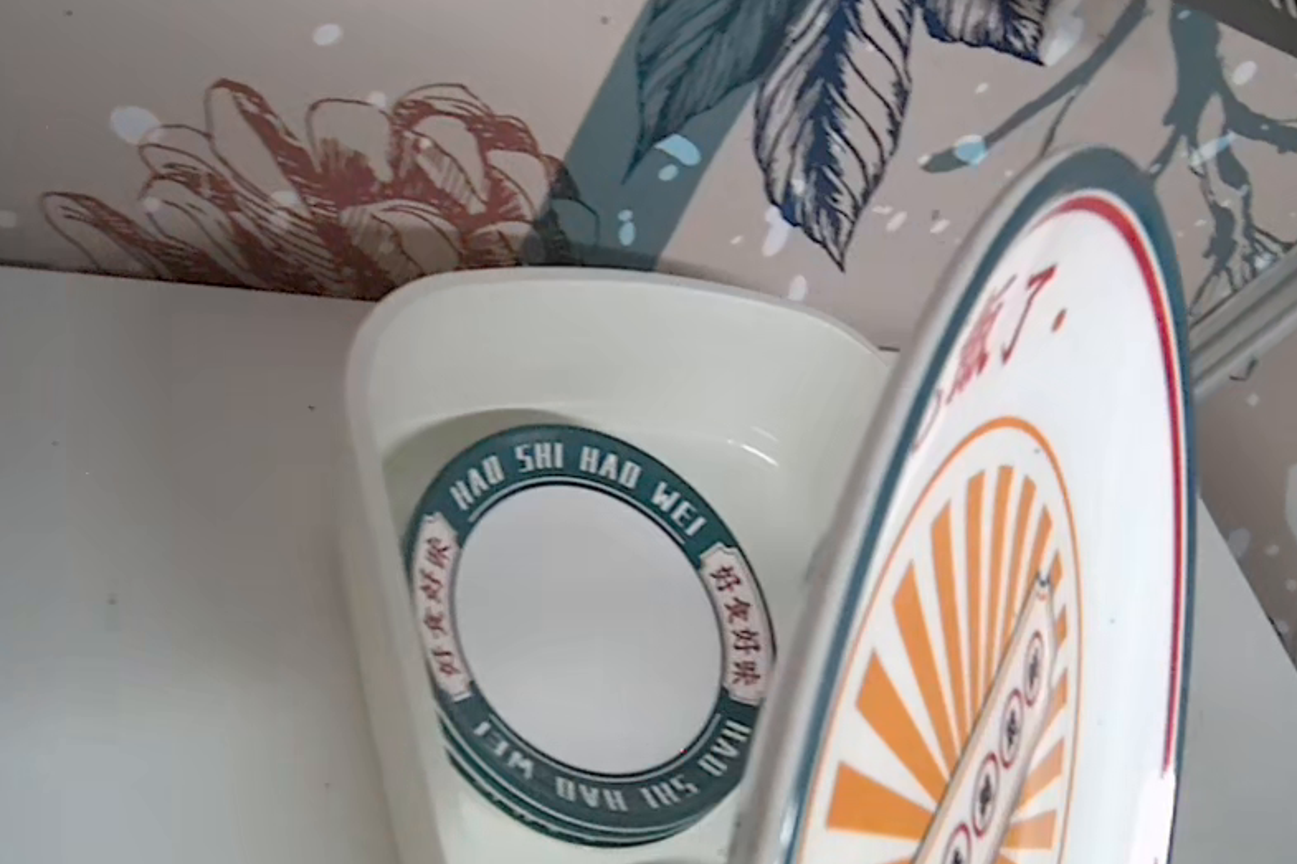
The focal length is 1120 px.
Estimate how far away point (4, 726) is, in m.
0.370
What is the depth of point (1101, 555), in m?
0.195
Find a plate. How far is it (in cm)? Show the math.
Pixel: (585, 590)
Opposite edges: (536, 423), (652, 842)
Span in pixels = sqrt((652 - 536)**2 + (842 - 423)**2) = 435 px
Actual span ~ 18.4 cm
Distance from the camera = focal length * actual span / span in pixels = 1120 * 18.4 / 435 = 47.4 cm
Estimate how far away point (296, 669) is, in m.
0.433
